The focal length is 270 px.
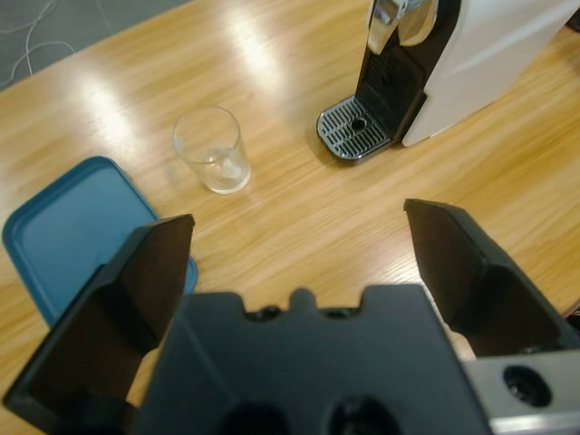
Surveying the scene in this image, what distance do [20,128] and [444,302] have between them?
22.26 inches

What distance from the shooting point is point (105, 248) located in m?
0.33

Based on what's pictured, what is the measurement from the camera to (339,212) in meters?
0.34

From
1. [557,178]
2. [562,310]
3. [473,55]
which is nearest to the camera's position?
[473,55]

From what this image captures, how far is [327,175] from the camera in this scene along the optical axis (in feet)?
1.15

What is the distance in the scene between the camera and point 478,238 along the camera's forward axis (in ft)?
0.26

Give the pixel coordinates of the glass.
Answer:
[213, 149]

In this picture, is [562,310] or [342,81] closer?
[562,310]

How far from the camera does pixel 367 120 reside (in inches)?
13.49

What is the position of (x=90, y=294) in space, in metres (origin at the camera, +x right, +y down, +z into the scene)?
(-0.052, 0.015, 0.067)

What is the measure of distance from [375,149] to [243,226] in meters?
0.19

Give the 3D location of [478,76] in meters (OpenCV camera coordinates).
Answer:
(0.188, -0.164, 0.274)

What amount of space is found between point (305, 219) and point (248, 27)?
32.9 centimetres

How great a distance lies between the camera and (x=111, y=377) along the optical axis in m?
0.07

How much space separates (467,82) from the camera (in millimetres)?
276

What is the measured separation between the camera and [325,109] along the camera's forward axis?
13.73 inches

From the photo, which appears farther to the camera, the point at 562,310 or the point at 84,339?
the point at 562,310

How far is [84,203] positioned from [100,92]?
0.17 metres
